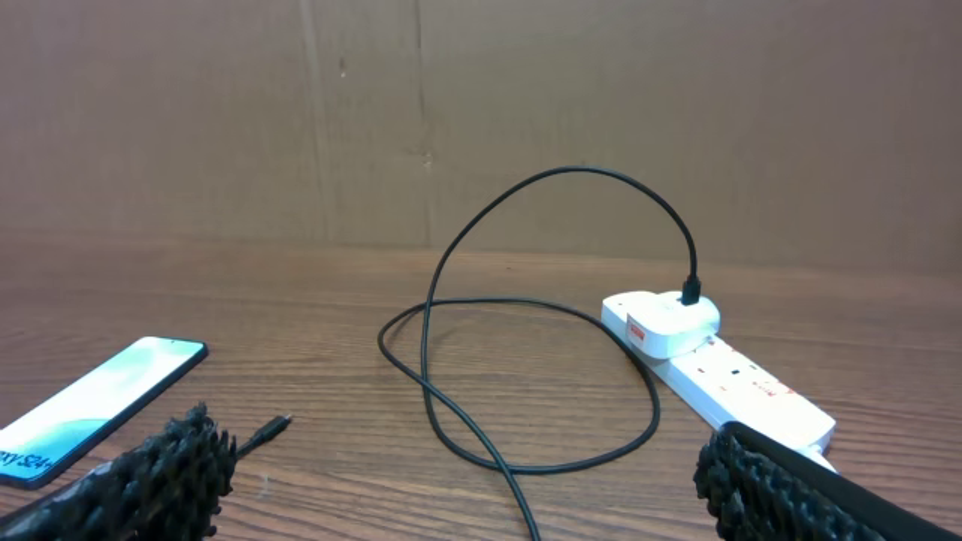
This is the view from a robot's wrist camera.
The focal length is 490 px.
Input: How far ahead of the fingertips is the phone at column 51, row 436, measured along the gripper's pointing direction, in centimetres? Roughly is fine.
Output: 19 centimetres
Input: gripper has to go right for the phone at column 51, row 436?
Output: no
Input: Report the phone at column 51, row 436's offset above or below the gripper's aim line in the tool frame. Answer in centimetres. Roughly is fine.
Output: down: 18 centimetres
